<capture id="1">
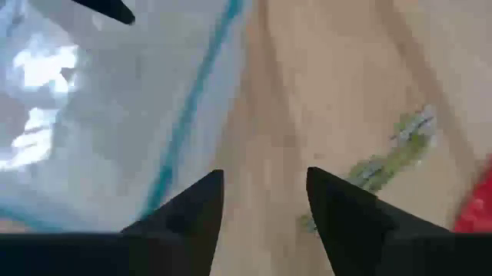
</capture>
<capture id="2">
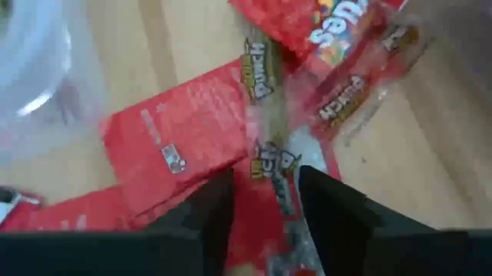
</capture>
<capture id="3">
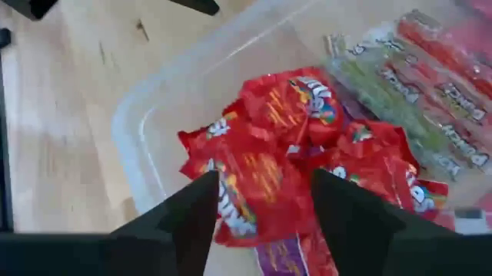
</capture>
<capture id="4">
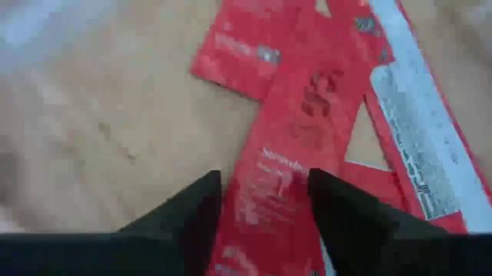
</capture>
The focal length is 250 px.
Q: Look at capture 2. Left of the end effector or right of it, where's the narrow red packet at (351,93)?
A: right
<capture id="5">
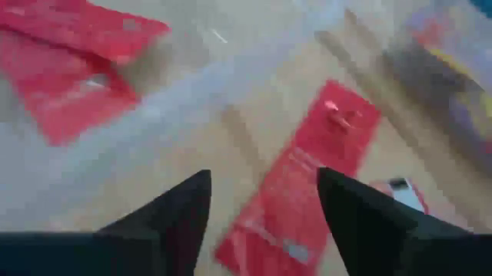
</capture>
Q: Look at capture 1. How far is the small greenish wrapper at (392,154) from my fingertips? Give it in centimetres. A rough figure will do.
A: Looks like 11 cm.
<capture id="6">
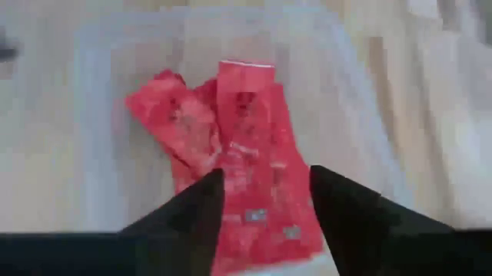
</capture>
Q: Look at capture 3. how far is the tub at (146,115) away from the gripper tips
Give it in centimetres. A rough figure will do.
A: It's 16 cm.
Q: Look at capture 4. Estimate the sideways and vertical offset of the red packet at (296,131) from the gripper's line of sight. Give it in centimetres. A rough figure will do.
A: Move the gripper 1 cm right and 2 cm up.
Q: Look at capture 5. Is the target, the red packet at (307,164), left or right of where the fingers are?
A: My answer: right.
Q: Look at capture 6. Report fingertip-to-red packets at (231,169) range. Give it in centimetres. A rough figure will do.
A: About 8 cm.
